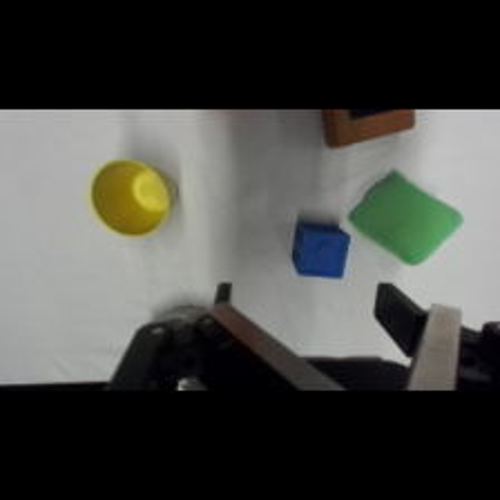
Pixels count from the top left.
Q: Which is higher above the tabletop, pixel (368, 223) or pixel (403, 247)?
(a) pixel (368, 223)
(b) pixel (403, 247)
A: b
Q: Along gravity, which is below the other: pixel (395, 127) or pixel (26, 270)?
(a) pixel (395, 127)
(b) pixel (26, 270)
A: b
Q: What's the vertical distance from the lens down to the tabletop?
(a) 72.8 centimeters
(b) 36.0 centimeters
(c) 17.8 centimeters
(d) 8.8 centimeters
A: b
